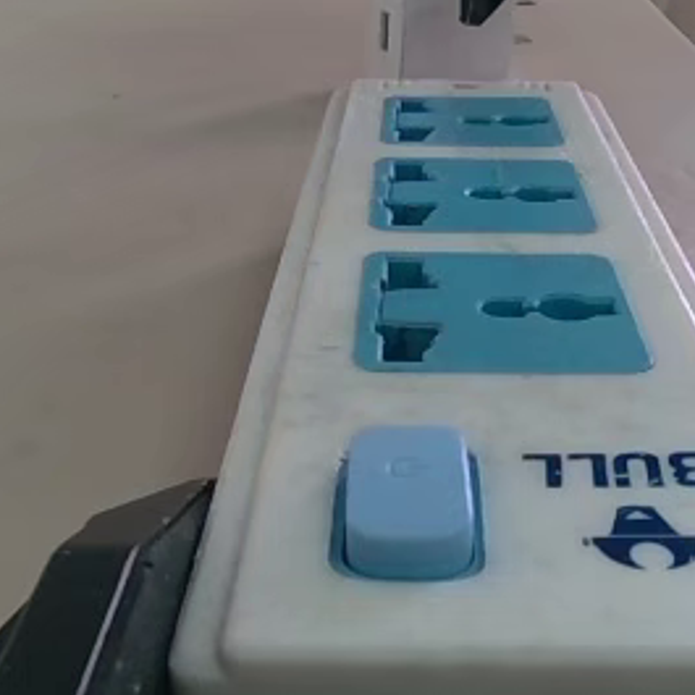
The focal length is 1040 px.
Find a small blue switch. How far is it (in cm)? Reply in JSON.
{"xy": [410, 525], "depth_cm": 8.6}
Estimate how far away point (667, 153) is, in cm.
30.8
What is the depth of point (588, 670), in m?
0.079
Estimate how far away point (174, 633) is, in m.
0.085
